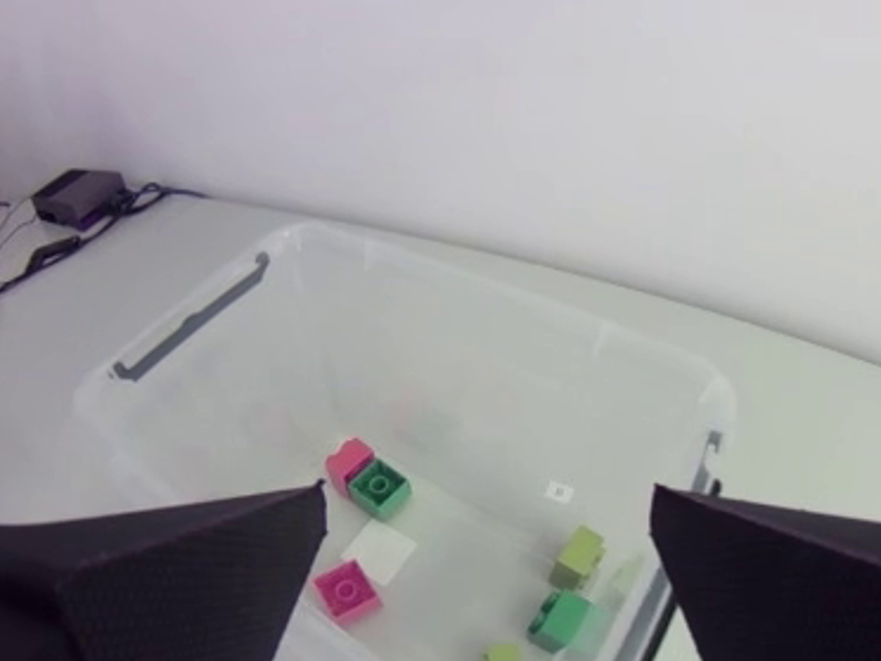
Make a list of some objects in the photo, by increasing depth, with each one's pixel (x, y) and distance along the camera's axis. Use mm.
green toy block: [562, 614], 287 mm
pink toy block: [346, 593], 310 mm
green toy block: [579, 560], 314 mm
green toy block: [380, 489], 375 mm
pink toy block: [351, 456], 376 mm

